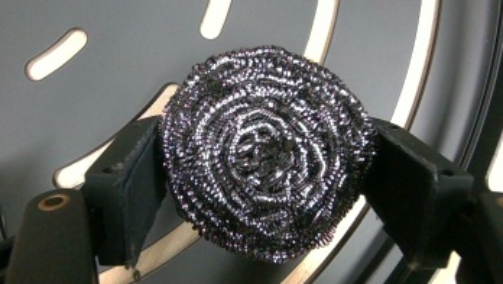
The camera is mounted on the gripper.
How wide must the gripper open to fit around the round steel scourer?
Close to 5.4 centimeters.
